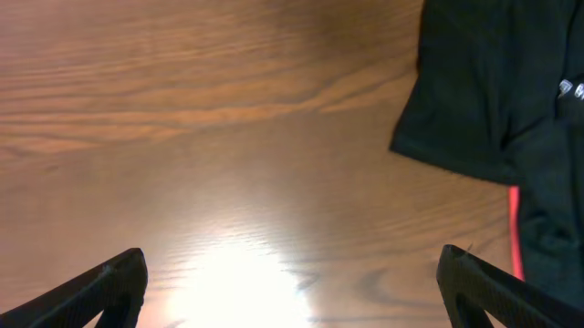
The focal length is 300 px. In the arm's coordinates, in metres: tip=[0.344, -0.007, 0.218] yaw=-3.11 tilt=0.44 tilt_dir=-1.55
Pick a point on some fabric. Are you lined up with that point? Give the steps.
Fabric: pixel (489, 127)
Where the gripper would land: (289, 197)
Offset right in the image ≈ 0.215 m
Offset up in the image ≈ 0.077 m
Image right, in the arm's axes = (cos(yaw), sin(yaw)) = (cos(-3.11), sin(-3.11)) = (-1.000, -0.032)
Image up, in the arm's axes = (-sin(yaw), cos(yaw)) = (0.032, -1.000)
Move = offset right × image right + offset up × image up = 0.215 × (-1.000, -0.032) + 0.077 × (0.032, -1.000) = (-0.213, -0.084) m
New position = tip + move = (0.344, -0.007) + (-0.213, -0.084) = (0.131, -0.091) m
Length of the move = √((-0.213)² + (-0.084)²) = 0.229 m
Lined up (within 0.02 m)? 0.229 ≥ 0.02, so no
